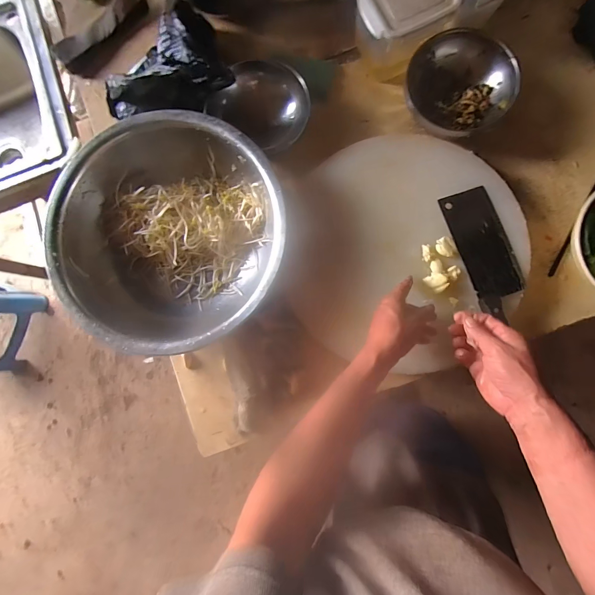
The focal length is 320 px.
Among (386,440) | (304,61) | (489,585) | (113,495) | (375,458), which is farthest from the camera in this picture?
(113,495)

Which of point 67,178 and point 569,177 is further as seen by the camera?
point 569,177

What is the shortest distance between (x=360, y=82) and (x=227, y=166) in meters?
0.293

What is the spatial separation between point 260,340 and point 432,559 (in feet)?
1.120

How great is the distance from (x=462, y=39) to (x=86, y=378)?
1.695 metres

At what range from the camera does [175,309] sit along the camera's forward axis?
569 millimetres

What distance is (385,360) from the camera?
379 millimetres

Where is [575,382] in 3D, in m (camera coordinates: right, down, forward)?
(1.241, 0.380, 1.417)

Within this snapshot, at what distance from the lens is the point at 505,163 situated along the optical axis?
57.0 cm

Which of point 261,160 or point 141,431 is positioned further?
point 141,431

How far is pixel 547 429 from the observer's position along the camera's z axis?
327mm

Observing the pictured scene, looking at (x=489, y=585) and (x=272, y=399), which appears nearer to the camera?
(x=489, y=585)

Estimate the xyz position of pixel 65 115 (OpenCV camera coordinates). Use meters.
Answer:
(-0.556, -0.437, 0.762)

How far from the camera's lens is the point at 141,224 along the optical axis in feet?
1.792

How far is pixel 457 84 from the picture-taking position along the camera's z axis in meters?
0.576

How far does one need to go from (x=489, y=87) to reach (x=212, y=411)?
0.733 m

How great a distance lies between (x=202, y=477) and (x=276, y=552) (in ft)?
3.988

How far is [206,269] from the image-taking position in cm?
57.2

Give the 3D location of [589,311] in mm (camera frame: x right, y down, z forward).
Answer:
(481, 23, 523)

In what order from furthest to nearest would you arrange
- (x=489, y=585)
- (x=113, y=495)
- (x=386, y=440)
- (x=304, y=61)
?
(x=113, y=495) → (x=304, y=61) → (x=386, y=440) → (x=489, y=585)

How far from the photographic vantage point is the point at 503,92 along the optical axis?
1.730ft

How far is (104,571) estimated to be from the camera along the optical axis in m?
1.377

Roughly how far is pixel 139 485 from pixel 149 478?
0.052 meters
